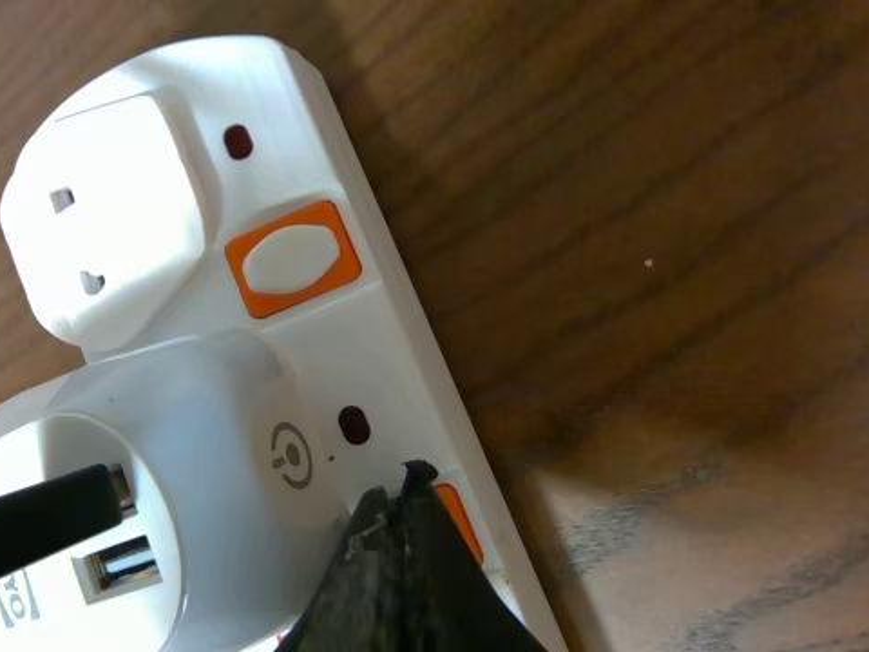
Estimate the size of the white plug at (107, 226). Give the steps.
Actual span: about 4.4 cm
Opposite edges: (67, 116), (144, 327)
Span in the image = sqrt((144 - 67)^2 + (327 - 116)^2) = 225 px
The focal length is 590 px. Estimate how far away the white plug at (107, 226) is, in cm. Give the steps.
Depth = focal length * actual span / span in the image = 590 * 4.4 / 225 = 11.5 cm
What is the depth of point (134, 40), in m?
0.142
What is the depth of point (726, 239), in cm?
10.0
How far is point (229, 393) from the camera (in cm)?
7.9
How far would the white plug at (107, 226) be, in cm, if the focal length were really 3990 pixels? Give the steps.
Depth = focal length * actual span / span in the image = 3990 * 4.4 / 225 = 78.0 cm
